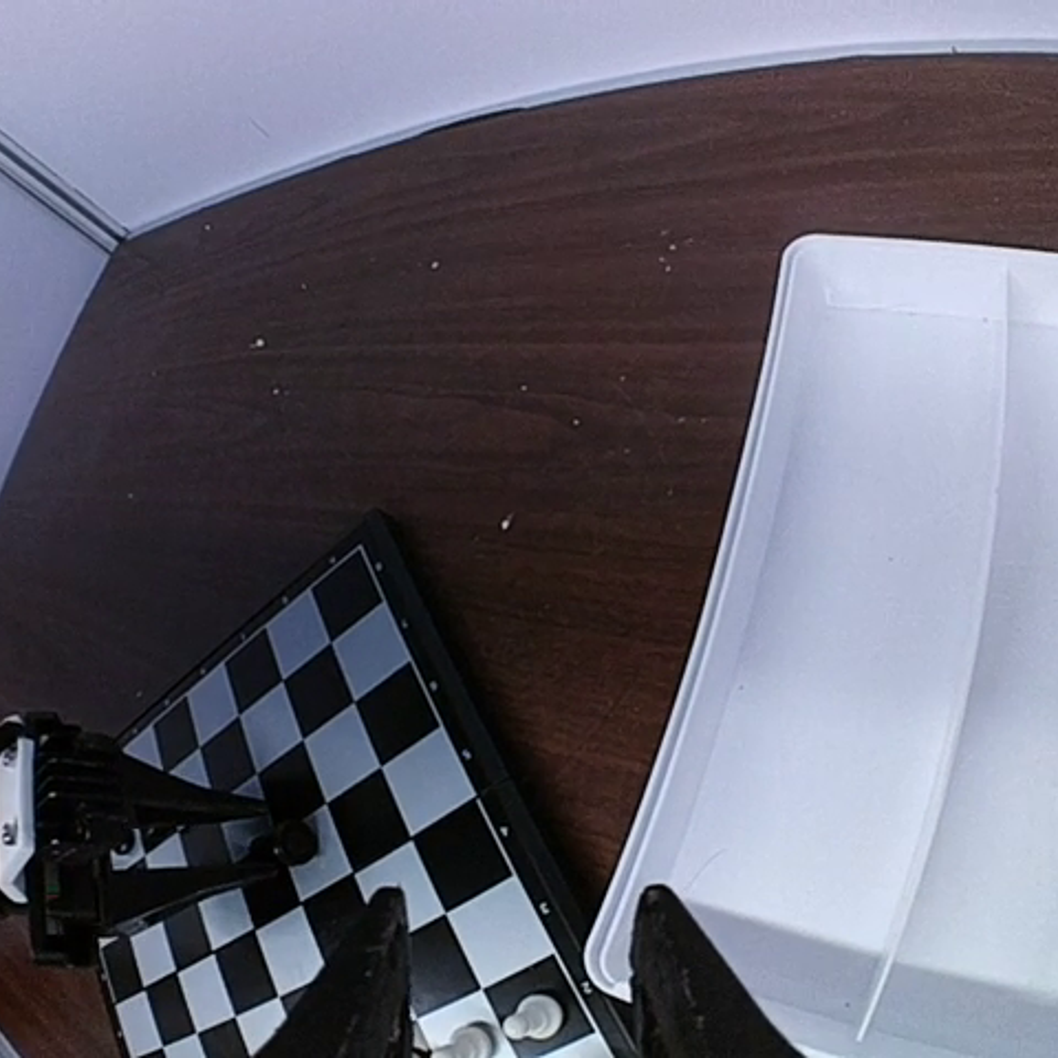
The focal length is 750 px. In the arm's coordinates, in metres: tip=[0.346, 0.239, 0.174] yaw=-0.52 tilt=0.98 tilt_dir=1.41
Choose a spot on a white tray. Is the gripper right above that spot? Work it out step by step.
White tray: pixel (922, 810)
Going straight down, the gripper lands at: (749, 885)
Error right in the image ≈ 0.059 m
Error up in the image ≈ 0.016 m
Image right, in the arm's axes = (cos(yaw), sin(yaw)) = (cos(-0.52), sin(-0.52)) = (0.868, -0.497)
Image up, in the arm's axes = (-sin(yaw), cos(yaw)) = (0.497, 0.868)
Move = error right × image right + error up × image up = 0.059 × (0.868, -0.497) + 0.016 × (0.497, 0.868) = (0.059, -0.015) m
Goal = tip + move = (0.346, 0.239) + (0.059, -0.015) = (0.405, 0.224) m
Length of the move = √(0.059² + (-0.015)²) = 0.061 m
Lined up (within 0.02 m)? 0.061 ≥ 0.02, so no
